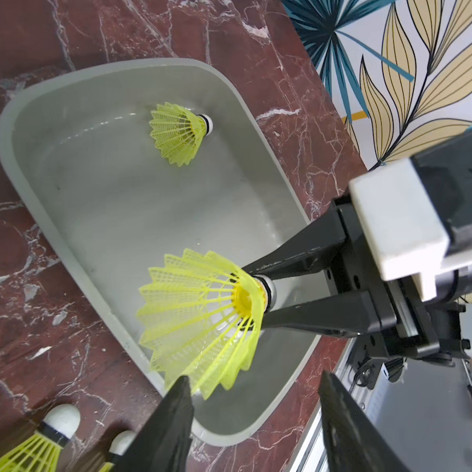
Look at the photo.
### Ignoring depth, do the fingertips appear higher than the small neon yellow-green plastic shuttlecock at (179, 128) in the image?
No.

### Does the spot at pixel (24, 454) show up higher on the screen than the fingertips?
No.

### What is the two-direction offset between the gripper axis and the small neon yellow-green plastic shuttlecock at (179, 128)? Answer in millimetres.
Left by 92 mm / up by 51 mm.

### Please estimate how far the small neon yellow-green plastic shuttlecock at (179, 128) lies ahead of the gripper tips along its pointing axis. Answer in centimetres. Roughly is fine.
28 cm.

